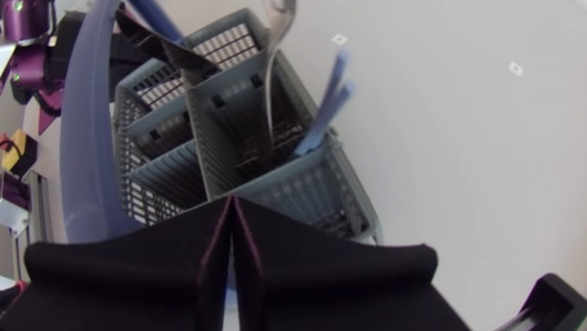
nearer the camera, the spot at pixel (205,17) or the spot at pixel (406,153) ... the spot at pixel (406,153)
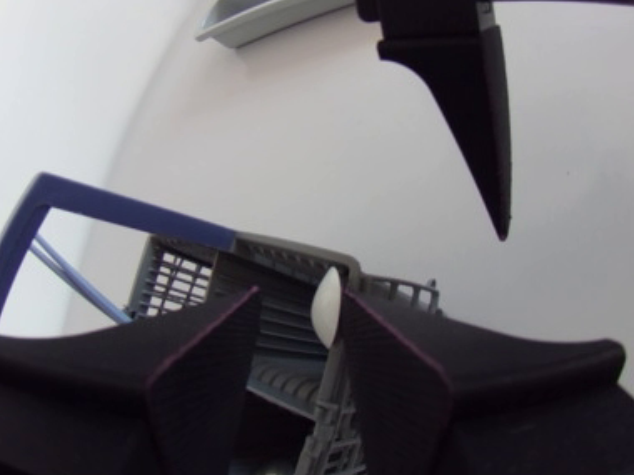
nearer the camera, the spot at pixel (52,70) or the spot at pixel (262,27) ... the spot at pixel (262,27)
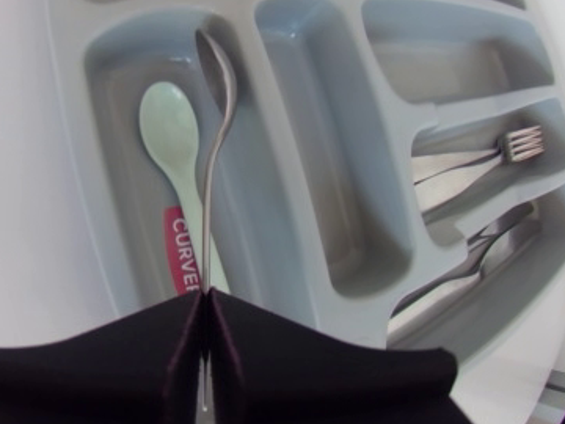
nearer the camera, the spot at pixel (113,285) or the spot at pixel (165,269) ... the spot at pixel (113,285)
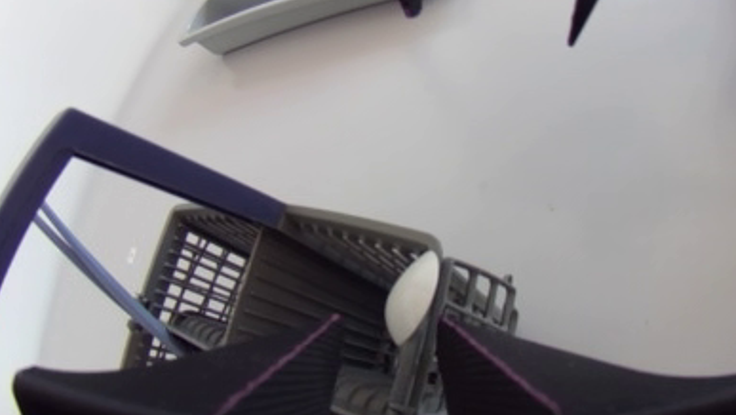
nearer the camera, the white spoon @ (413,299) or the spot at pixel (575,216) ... the white spoon @ (413,299)
